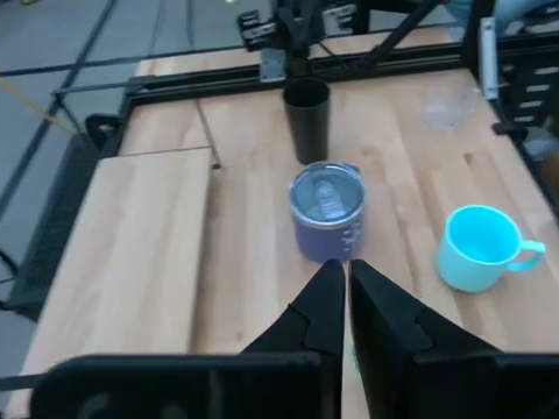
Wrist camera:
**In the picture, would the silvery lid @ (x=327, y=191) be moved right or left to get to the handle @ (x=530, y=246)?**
Right.

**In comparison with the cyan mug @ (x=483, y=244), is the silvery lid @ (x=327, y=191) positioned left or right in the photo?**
Left.

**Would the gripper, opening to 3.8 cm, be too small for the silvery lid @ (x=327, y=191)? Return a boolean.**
True

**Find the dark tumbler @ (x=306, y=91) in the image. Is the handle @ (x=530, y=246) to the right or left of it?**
Right.

